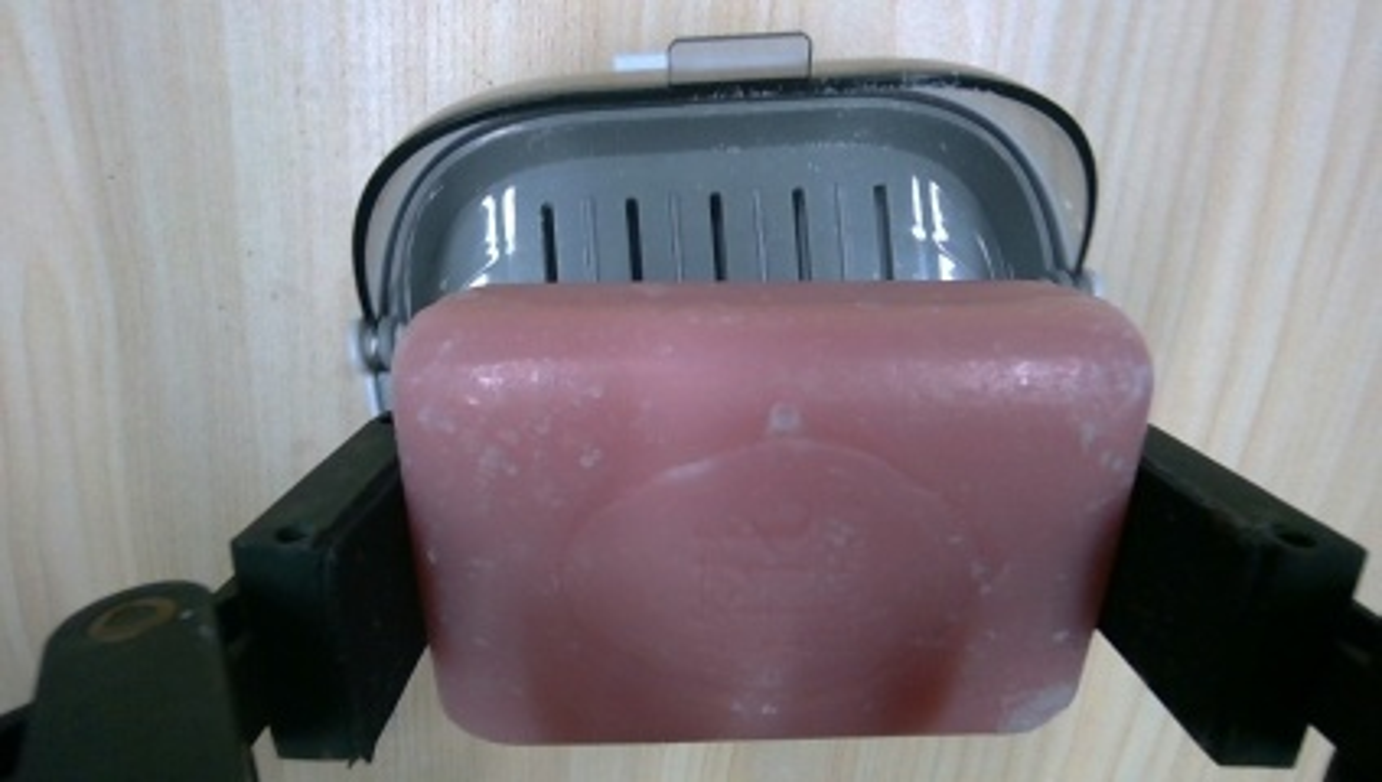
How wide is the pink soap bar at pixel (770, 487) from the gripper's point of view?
0.051 metres.
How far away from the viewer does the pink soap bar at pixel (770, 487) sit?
0.071 metres.
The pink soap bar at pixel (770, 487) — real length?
0.075 metres.
